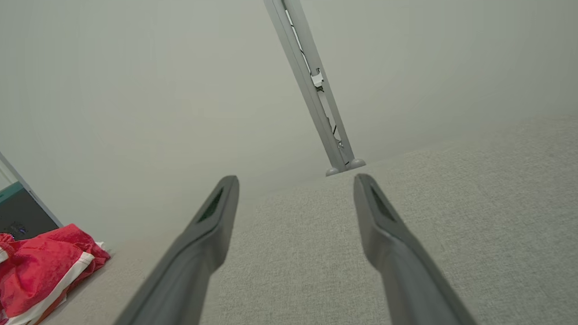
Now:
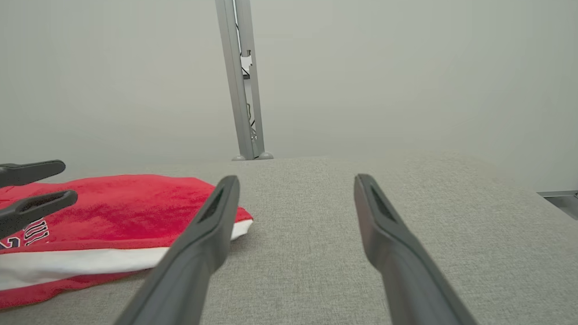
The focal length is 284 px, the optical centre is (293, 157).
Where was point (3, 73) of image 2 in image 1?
[130, 148]
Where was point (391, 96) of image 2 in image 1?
[478, 64]
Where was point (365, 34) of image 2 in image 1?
[430, 10]
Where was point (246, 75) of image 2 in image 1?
[319, 88]
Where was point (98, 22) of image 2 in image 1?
[189, 86]
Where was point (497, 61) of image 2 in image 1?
out of view
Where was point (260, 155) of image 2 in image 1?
[351, 162]
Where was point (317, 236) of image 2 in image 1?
[445, 232]
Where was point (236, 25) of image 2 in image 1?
[300, 50]
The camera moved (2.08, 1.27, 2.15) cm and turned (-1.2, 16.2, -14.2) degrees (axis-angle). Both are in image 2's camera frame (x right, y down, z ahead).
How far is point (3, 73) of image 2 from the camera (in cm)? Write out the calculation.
Same point in image 1: (130, 148)
Lens distortion: too large to triangulate
Depth ≈ 64.3 cm
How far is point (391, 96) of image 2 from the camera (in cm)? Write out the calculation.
Same point in image 1: (478, 64)
Lens distortion: small
Corrected for the turn = (478, 64) rotated by (1.2, -16.2, 14.2) degrees = (395, 103)
Shift in y = 103 - 96 = 7 px, too small to triangulate
Depth ≈ 71.1 cm
